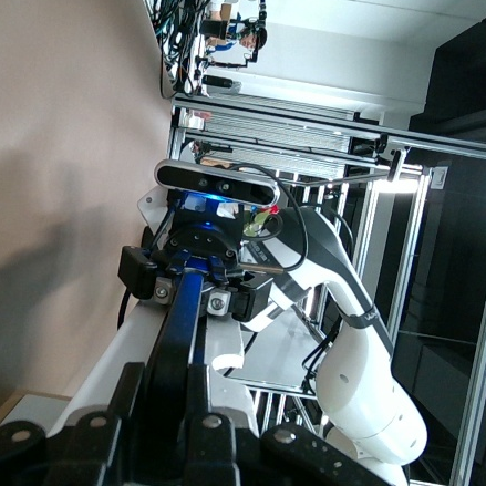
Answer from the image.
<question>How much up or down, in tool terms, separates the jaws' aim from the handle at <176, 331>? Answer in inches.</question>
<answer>up by 0.7 in</answer>
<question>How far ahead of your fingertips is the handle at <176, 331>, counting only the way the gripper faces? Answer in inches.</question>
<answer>0.5 in</answer>
